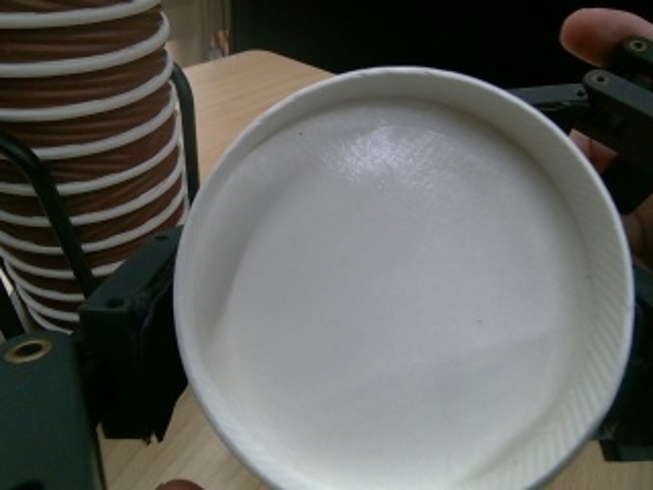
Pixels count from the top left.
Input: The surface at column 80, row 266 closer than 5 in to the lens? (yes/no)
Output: no
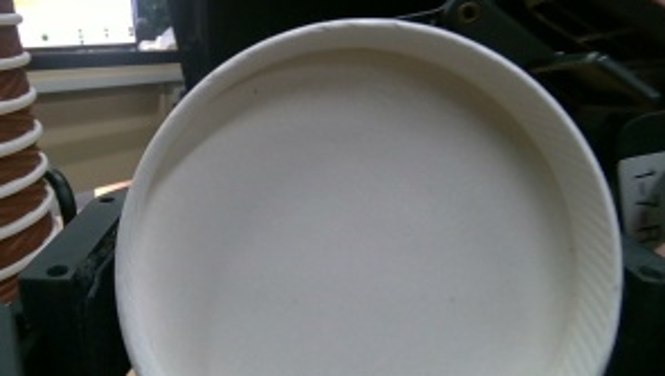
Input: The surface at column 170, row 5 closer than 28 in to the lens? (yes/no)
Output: no
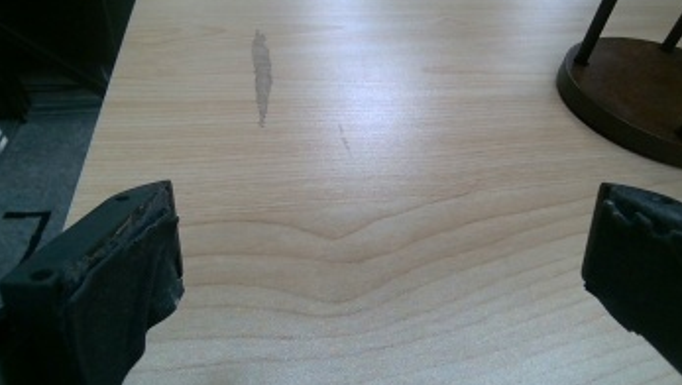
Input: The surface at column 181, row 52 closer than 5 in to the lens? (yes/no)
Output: no
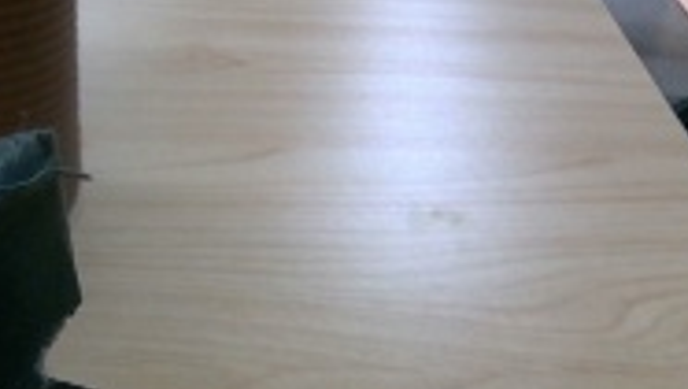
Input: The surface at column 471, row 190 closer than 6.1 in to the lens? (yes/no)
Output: no
